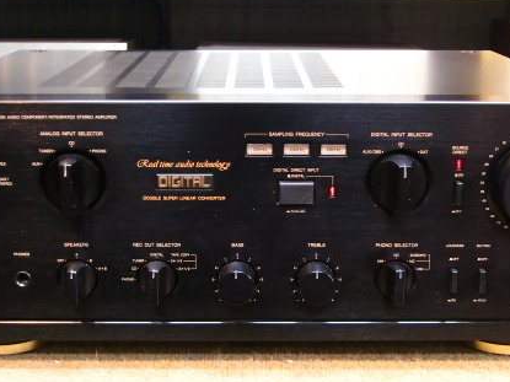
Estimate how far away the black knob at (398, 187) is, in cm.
62.3
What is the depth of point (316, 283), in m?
0.629
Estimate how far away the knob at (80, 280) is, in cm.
64.0
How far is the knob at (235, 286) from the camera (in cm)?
64.1
